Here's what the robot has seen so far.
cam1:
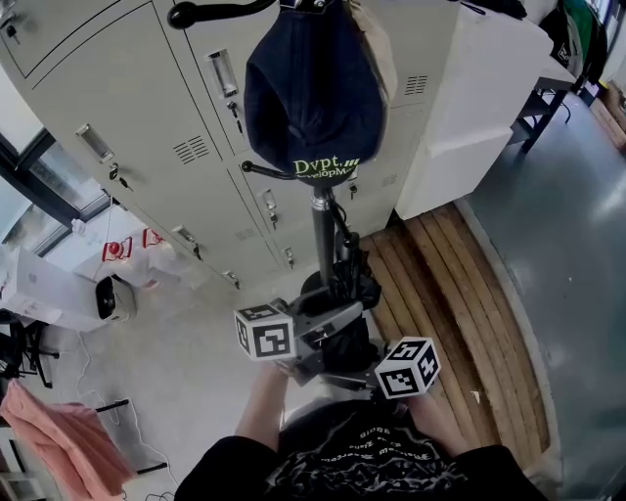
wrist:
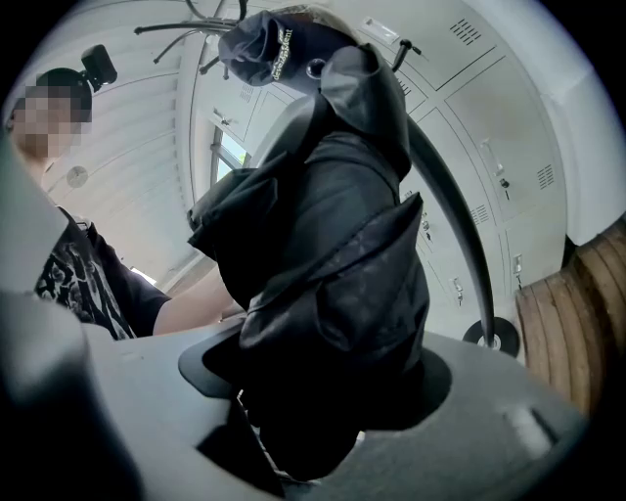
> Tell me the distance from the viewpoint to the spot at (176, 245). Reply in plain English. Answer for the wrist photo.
Relative to the camera, the spot at (176, 245) sits at a depth of 2.80 metres.
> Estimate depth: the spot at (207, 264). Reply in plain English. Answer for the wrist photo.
From the lens, the spot at (207, 264) is about 3.67 metres away.
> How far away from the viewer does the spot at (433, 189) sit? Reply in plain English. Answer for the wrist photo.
The depth of the spot at (433, 189) is 0.20 metres.
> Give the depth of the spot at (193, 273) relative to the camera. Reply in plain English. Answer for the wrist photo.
The camera's distance to the spot at (193, 273) comes out to 3.43 metres.
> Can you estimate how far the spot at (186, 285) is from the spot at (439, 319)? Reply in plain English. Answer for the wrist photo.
Straight-line distance, the spot at (439, 319) to the spot at (186, 285): 4.87 metres.
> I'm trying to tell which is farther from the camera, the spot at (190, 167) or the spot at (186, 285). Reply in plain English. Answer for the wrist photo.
Out of the spot at (190, 167) and the spot at (186, 285), the one further from the camera is the spot at (186, 285).
